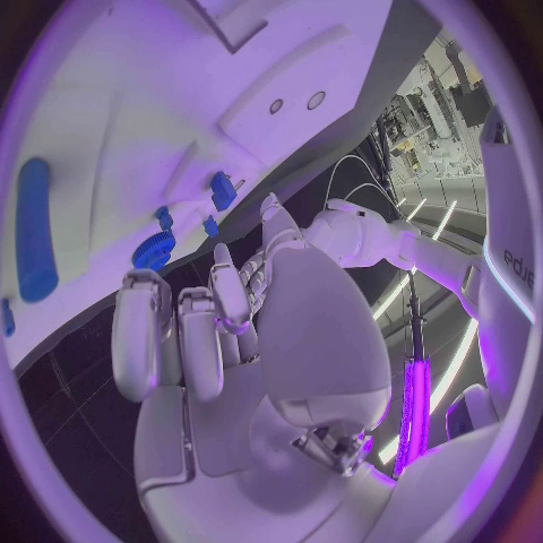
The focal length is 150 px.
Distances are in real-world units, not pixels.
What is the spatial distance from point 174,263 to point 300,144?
31.9cm

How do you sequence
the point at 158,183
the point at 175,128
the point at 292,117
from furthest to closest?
the point at 292,117 > the point at 158,183 > the point at 175,128

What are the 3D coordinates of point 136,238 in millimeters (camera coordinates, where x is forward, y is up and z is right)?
(126, 28, -139)

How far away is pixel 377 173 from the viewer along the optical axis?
0.528m

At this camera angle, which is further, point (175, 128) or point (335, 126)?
point (335, 126)

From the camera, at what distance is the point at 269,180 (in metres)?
0.278

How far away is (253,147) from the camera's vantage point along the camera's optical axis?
0.134m

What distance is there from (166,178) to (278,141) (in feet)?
0.412

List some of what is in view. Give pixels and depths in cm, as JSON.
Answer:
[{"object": "gear", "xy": [152, 251], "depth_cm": 15.4}]

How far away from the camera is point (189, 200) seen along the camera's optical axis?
0.461ft

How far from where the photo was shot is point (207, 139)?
0.312 feet

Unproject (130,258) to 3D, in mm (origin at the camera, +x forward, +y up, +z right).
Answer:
(144, 13, -168)

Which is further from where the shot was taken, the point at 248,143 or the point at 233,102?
the point at 248,143

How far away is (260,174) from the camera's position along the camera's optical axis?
0.220 m

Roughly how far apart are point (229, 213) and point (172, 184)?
0.193 m

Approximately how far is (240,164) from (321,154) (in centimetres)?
26.8

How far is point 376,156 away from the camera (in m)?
0.537

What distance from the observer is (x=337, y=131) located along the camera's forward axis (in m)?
0.231
